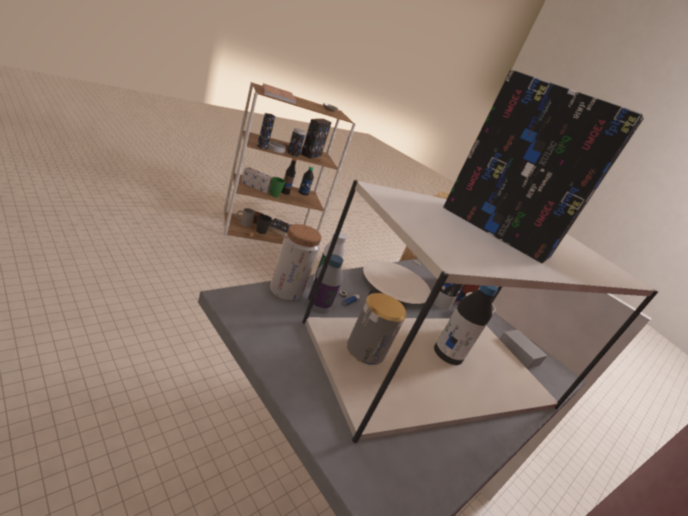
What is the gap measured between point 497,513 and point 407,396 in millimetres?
1019

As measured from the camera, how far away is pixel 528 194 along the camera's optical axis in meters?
0.573

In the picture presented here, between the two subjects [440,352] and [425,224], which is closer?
[425,224]

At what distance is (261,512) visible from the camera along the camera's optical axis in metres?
1.098

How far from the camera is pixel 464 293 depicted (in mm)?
1033

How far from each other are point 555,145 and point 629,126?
3.30 inches

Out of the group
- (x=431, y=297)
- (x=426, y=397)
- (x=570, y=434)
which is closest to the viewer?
(x=431, y=297)

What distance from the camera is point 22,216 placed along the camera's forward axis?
184.8 centimetres

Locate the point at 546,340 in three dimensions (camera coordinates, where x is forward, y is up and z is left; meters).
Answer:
(1.184, -0.249, -0.607)

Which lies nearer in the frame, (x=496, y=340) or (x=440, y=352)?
(x=440, y=352)

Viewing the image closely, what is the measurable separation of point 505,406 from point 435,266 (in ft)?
1.399

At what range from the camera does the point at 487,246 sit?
1.850 feet

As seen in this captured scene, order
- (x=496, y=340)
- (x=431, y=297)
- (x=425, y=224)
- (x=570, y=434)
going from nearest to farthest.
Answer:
(x=431, y=297)
(x=425, y=224)
(x=496, y=340)
(x=570, y=434)

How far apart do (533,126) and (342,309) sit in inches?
19.28

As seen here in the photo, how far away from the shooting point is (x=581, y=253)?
709 mm

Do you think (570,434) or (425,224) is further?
(570,434)

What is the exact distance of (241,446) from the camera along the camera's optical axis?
4.072 ft

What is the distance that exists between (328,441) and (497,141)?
19.65 inches

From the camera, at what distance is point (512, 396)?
756 millimetres

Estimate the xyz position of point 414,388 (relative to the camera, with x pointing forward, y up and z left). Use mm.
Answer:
(686, -226, -123)

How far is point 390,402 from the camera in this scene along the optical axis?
25.16 inches

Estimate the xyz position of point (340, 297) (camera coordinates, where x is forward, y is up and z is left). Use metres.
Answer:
(0.874, -0.089, 0.007)

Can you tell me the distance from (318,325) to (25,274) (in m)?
1.447
